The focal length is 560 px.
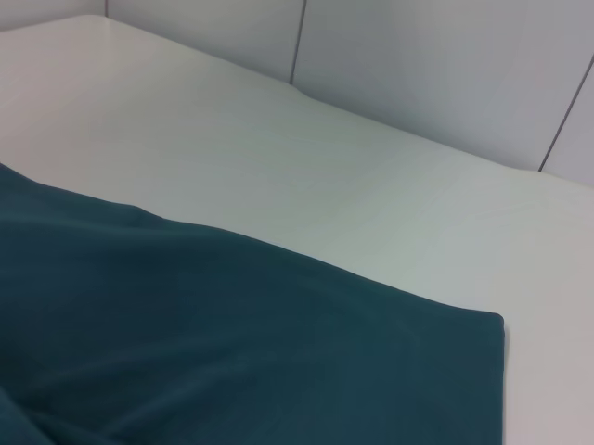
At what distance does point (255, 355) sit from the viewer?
414 millimetres

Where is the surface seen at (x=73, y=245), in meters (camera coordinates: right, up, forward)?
(-0.194, -0.018, 0.479)

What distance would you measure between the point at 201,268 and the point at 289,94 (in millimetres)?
456

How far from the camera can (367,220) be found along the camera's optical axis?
0.605 m

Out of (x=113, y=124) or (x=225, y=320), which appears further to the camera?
(x=113, y=124)

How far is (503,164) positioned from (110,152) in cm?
52.3

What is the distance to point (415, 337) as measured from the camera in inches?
18.11

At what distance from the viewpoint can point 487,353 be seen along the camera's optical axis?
0.459m

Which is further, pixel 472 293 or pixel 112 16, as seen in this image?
pixel 112 16

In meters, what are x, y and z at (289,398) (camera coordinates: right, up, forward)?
(-0.009, -0.120, 0.388)

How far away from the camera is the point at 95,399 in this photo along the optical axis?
360 mm

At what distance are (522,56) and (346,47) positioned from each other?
0.800ft

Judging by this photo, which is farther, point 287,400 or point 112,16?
point 112,16

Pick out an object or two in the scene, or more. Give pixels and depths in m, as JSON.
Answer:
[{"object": "shirt", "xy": [186, 325], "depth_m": 0.426}, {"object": "wall", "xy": [445, 65], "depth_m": 0.775}]

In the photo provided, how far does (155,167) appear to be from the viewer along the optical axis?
0.618 m

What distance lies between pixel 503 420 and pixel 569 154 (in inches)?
18.41

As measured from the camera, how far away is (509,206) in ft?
2.257

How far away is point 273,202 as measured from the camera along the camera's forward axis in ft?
1.970
